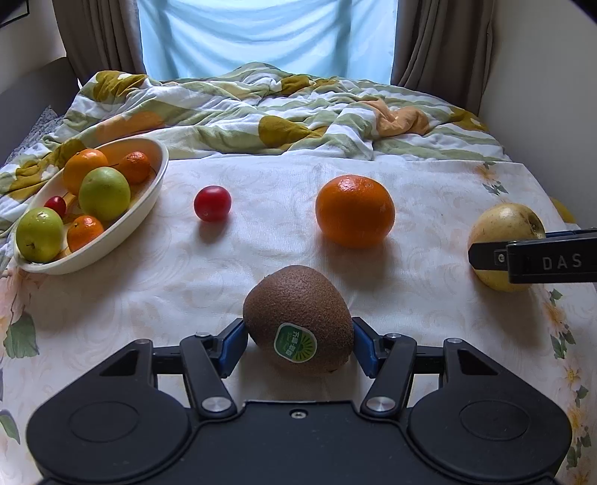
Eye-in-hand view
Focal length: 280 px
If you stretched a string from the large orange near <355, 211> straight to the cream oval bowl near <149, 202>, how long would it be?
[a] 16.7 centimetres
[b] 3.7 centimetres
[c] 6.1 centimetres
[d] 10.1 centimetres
a
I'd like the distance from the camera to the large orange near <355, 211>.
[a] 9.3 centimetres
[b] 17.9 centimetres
b
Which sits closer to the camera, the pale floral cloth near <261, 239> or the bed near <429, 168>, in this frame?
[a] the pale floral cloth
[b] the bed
a
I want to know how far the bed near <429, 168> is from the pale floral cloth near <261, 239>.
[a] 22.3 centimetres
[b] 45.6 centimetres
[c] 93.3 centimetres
a
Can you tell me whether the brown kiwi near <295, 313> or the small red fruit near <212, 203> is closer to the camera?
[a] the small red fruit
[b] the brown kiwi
b
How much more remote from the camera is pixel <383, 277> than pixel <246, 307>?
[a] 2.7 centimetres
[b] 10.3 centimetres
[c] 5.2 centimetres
c
